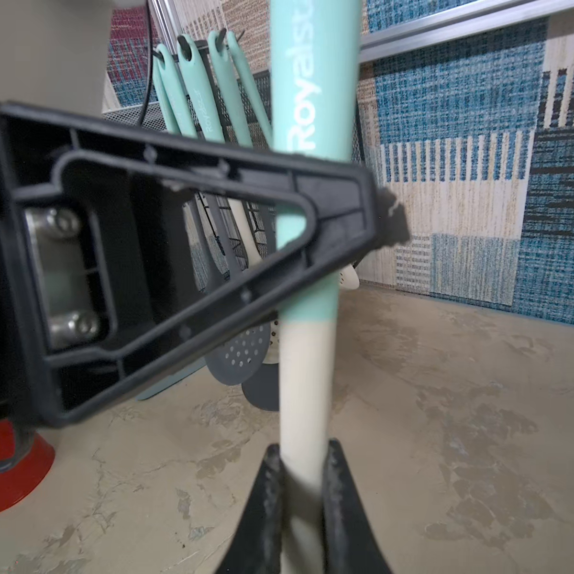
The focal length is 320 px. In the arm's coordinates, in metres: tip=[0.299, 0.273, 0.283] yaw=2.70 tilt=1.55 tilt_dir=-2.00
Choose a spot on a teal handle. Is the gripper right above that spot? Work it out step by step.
Teal handle: pixel (237, 54)
Going straight down, the gripper lands at: (303, 468)
Error right in the image ≈ -0.036 m
Error up in the image ≈ 0.307 m
Image right, in the arm's axes = (cos(yaw), sin(yaw)) = (cos(2.70), sin(2.70)) = (-0.904, 0.427)
Image up, in the arm's axes = (-sin(yaw), cos(yaw)) = (-0.427, -0.904)
Move = error right × image right + error up × image up = -0.036 × (-0.904, 0.427) + 0.307 × (-0.427, -0.904) = (-0.099, -0.293) m
Goal = tip + move = (0.299, 0.273) + (-0.099, -0.293) = (0.200, -0.020) m
Distance to move = √((-0.099)² + (-0.293)²) = 0.309 m
Lined up (within 0.02 m)? 0.309 ≥ 0.02, so no
